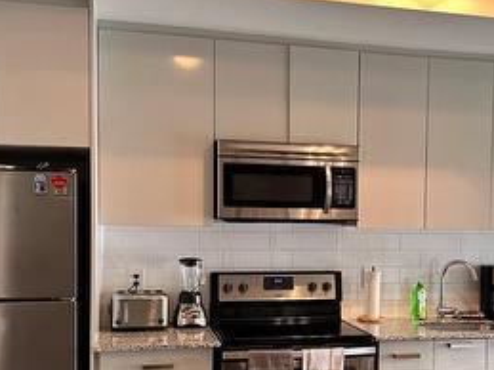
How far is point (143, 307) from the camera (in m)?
3.342
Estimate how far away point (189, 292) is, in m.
3.480
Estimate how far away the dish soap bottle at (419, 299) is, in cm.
392.2
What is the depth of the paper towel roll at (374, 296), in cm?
381.6
